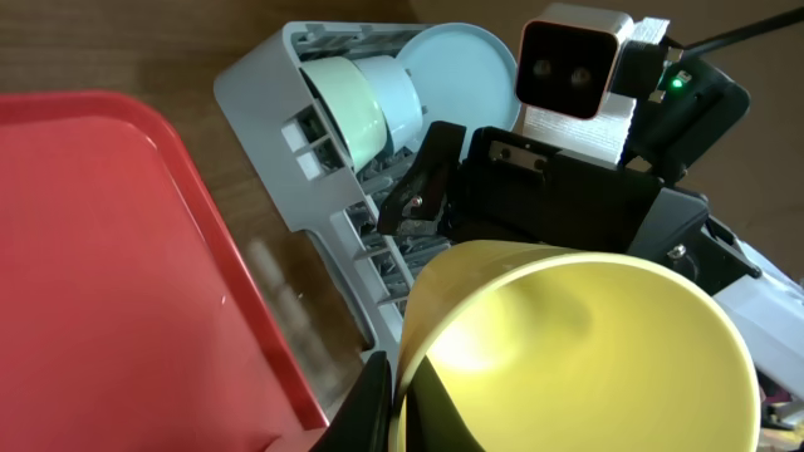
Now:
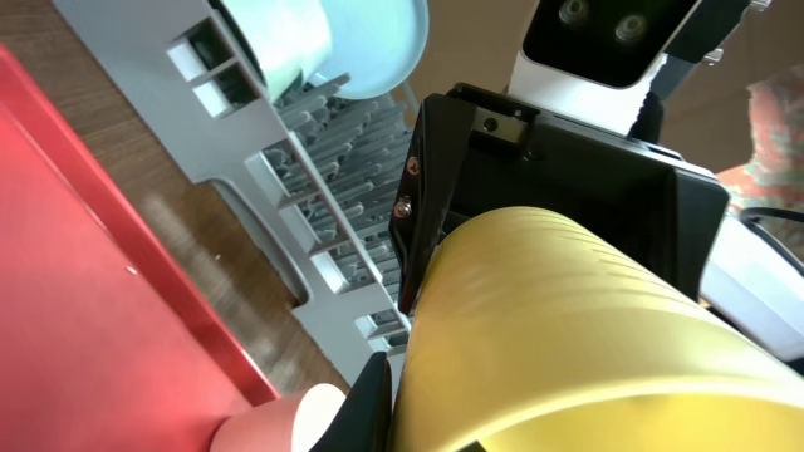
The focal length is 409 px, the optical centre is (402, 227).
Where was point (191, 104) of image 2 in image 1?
[294, 169]
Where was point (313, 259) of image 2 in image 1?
[380, 308]
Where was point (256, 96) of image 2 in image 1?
[343, 164]
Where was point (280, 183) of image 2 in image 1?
[358, 239]
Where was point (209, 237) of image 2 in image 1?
[296, 278]
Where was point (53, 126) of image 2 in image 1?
[194, 184]
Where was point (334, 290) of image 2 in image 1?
[398, 341]
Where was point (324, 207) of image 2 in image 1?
[395, 263]
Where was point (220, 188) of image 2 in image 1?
[312, 238]
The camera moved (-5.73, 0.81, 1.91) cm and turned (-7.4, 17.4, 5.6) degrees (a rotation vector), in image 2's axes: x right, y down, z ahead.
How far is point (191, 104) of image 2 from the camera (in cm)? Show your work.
In image 1: (294, 169)
Lens distortion: small
With the camera's turn undone = (294, 169) rotated by (7.4, -17.4, -5.6) degrees = (130, 120)
Parallax in x = 130 - 191 = -61 px
Pixels from centre = 130 - 402 = -272 px
Depth = (focal length * move right - pixels from centre * move ahead) / parallax = (409 * (-5.73) - (-272) * 1.91) / (-61) = (-2343.57 - (-519.52)) / (-61) = -1824.05 / (-61) = 29.9 cm
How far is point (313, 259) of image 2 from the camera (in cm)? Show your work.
In image 1: (380, 308)
Lens distortion: small
With the camera's turn undone = (380, 308) rotated by (7.4, -17.4, -5.6) degrees = (257, 265)
Parallax in x = 257 - 313 = -56 px
Pixels from centre = 257 - 402 = -145 px
Depth = (focal length * move right - pixels from centre * move ahead) / parallax = (409 * (-5.73) - (-145) * 1.91) / (-56) = (-2343.57 - (-276.95)) / (-56) = -2066.62 / (-56) = 36.9 cm
